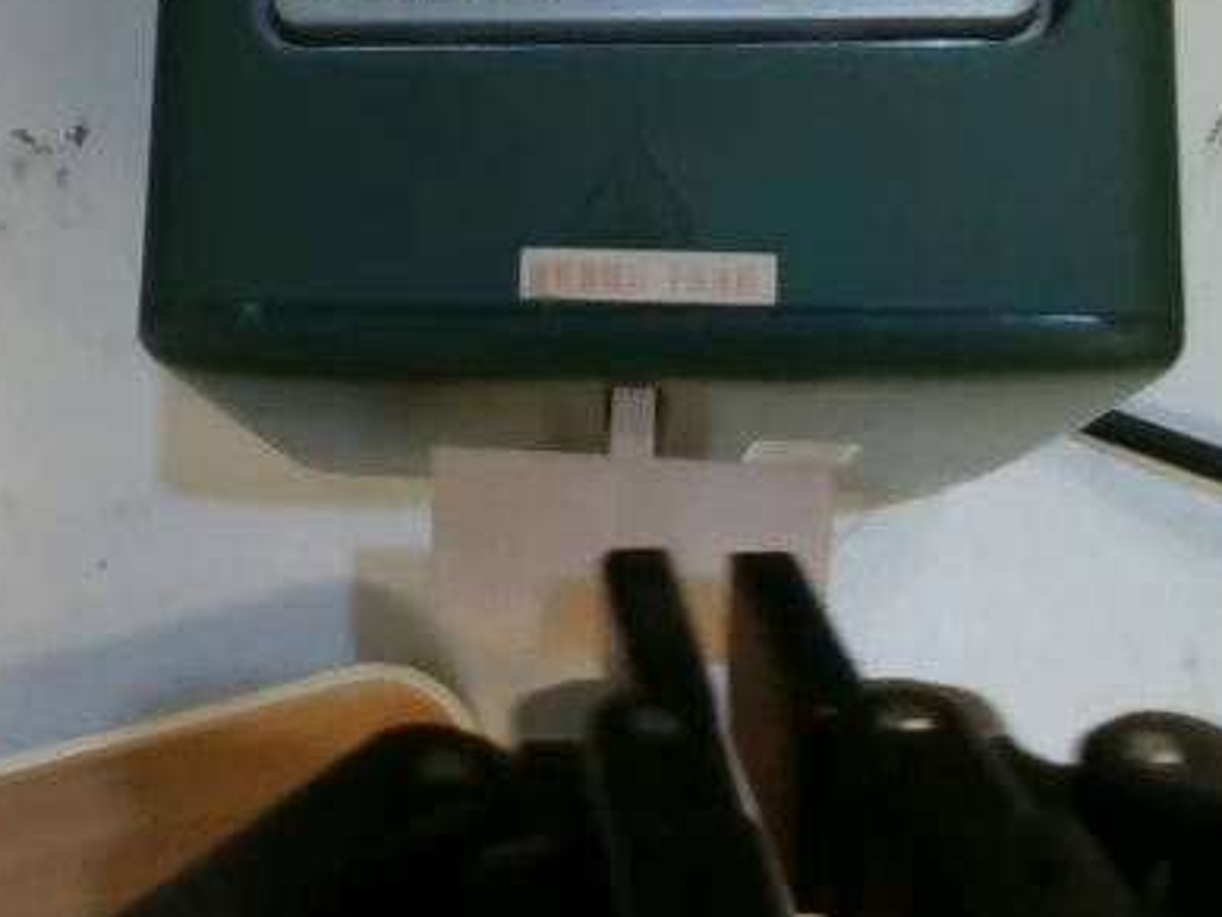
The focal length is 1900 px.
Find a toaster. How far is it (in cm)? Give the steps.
Pixel: (502, 159)
Endpoints: (159, 33), (1170, 33)
Size in pixels = 1170 - 159 = 1011 px
True size ~ 12.3 cm
Distance from the camera = focal length * true size / size in pixels = 1900 * 12.3 / 1011 = 23.1 cm
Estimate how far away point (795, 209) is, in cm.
22.7
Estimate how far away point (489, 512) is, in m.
0.241
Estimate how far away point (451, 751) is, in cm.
13.8
